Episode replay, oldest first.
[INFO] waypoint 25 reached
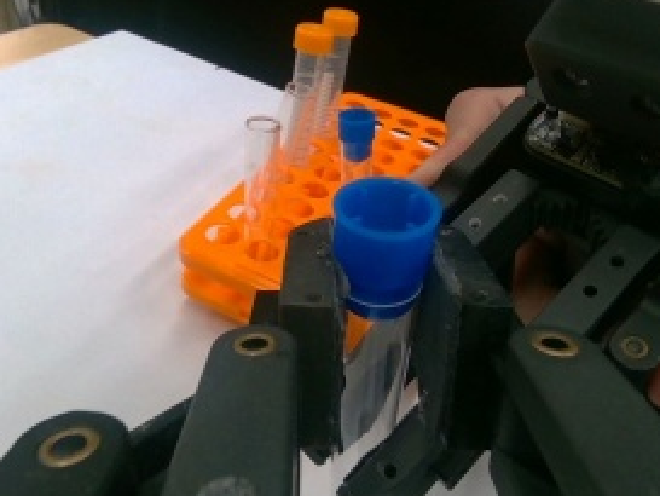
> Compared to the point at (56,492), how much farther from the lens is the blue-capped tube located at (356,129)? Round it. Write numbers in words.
Seven inches.
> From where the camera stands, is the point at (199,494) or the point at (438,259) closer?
The point at (199,494).
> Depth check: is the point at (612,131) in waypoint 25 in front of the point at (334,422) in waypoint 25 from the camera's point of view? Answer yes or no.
No.
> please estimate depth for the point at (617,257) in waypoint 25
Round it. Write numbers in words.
Five inches.
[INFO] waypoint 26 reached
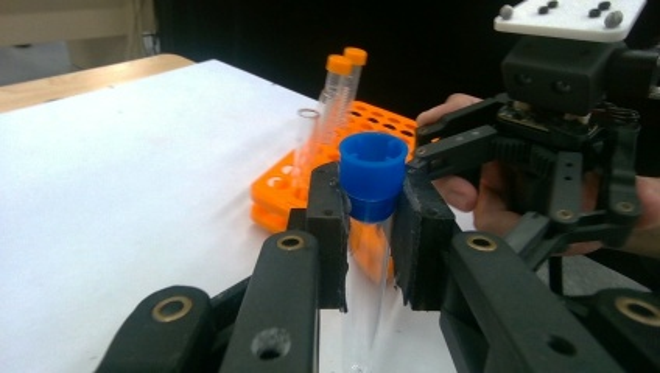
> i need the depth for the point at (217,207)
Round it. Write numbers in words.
Twelve inches.
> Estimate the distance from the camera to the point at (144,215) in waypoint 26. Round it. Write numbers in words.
Eleven inches.
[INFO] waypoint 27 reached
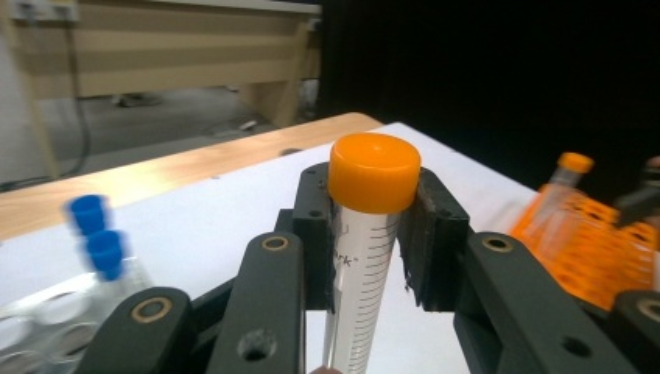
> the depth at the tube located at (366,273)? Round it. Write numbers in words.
Four inches.
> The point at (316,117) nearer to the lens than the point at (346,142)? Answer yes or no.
No.
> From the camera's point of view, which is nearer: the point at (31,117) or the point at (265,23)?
The point at (31,117).
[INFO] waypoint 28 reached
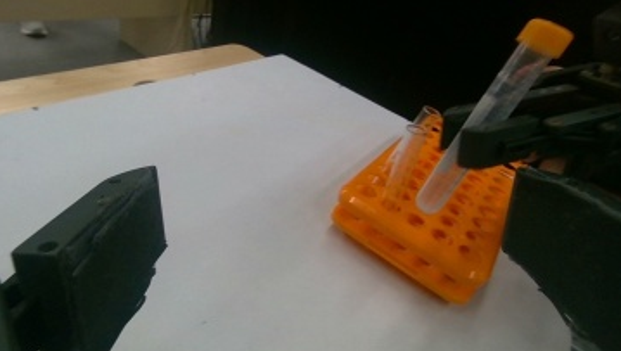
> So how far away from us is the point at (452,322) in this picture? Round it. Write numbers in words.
Eleven inches.
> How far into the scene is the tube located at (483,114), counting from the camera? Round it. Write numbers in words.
Eight inches.
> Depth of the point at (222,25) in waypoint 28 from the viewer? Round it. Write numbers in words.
Fifty-six inches.
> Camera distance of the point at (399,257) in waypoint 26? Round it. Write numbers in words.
Four inches.
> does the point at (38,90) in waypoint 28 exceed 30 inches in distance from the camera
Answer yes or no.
No.
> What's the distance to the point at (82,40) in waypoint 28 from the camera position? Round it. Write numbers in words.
Seventy-eight inches.
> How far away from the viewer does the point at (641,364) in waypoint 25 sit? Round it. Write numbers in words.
Four inches.
